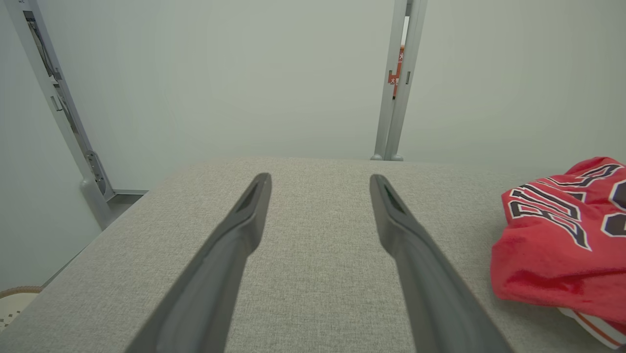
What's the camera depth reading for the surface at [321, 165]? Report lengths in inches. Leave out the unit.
17.4
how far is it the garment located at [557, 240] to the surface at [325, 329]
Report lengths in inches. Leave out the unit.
7.8
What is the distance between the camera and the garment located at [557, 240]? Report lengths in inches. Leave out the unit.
7.2
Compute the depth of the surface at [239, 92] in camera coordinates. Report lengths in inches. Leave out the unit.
27.5
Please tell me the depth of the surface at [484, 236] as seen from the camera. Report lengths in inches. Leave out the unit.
10.8
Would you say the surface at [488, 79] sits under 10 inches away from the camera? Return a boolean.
False
